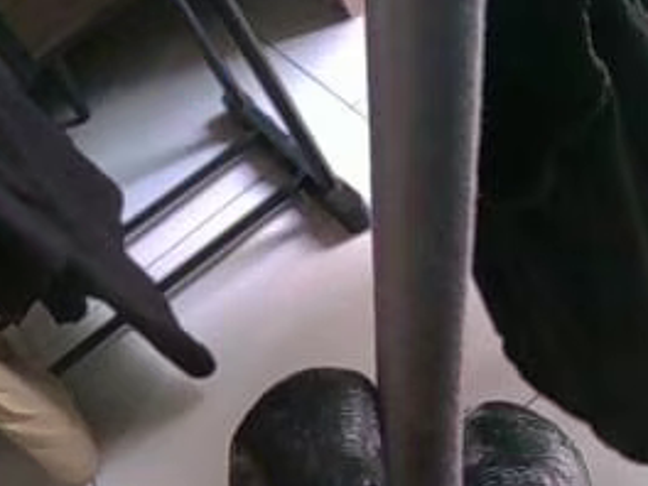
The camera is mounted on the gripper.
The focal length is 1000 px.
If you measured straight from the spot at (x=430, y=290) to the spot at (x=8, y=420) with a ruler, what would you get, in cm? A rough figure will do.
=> around 106 centimetres
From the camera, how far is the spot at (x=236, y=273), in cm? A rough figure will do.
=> around 125 centimetres
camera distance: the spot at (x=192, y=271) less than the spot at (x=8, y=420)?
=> no
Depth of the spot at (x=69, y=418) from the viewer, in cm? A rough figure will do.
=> around 111 centimetres
